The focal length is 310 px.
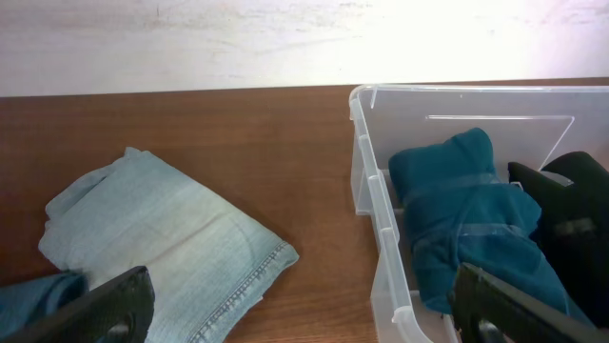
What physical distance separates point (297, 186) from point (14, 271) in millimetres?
334

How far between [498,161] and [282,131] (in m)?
0.32

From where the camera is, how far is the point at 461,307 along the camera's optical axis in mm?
91

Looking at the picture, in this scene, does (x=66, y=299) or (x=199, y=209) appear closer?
(x=66, y=299)

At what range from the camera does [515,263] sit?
0.29 meters

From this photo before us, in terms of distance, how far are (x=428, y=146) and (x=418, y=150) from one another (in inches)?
0.63

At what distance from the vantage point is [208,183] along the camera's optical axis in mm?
427

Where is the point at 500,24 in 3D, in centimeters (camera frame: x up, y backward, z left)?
(26.5, -54.6, -34.7)

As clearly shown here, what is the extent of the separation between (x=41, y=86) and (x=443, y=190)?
26.53 inches

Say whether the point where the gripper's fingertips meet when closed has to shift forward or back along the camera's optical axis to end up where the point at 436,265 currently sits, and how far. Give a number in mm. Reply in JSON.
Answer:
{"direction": "forward", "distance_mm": 199}

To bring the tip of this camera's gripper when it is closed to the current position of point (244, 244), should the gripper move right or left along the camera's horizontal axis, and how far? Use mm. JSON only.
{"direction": "left", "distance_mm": 65}

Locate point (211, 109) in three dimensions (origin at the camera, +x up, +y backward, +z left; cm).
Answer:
(11.1, -53.9, 16.4)

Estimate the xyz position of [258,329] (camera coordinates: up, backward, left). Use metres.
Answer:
(-0.155, -0.305, 0.047)

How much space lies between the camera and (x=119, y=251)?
12.23 inches

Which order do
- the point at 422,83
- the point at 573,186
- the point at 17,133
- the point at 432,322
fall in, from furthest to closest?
the point at 422,83
the point at 17,133
the point at 573,186
the point at 432,322

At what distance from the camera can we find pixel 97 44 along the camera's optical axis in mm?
501

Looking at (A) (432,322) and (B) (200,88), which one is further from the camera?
(B) (200,88)

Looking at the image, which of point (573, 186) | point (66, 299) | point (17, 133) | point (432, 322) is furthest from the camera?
point (17, 133)

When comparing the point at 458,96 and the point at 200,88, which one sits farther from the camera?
the point at 200,88

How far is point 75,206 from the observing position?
0.33m

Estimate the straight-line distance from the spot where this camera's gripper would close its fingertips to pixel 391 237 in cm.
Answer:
15.5

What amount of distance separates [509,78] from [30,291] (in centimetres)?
80.7

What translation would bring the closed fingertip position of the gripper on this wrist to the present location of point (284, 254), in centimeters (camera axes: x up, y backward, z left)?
(-5.5, -24.0, 2.2)

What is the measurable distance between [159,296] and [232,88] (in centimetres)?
40.6

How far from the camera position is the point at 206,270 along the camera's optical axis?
0.997 feet

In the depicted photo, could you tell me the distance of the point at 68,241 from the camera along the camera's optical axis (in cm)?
31.1

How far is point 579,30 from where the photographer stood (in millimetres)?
571
